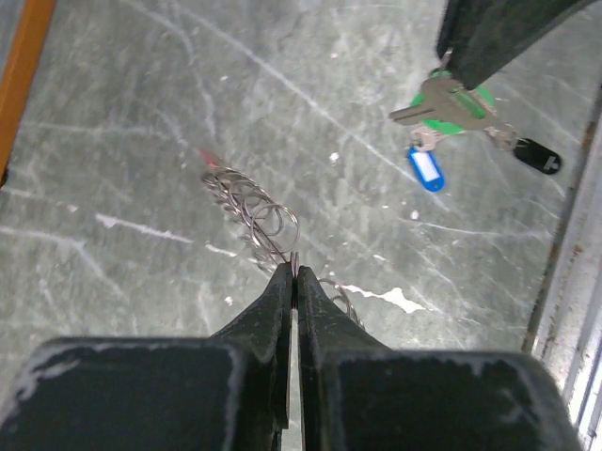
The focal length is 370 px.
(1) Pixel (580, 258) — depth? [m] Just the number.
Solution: 0.349
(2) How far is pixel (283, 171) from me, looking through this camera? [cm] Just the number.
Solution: 35.4
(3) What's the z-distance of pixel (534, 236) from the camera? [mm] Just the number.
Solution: 349
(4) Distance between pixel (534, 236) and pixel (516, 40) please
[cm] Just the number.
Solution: 31.4
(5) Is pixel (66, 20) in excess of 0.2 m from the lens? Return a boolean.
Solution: True
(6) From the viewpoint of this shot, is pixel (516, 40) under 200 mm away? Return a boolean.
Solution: True
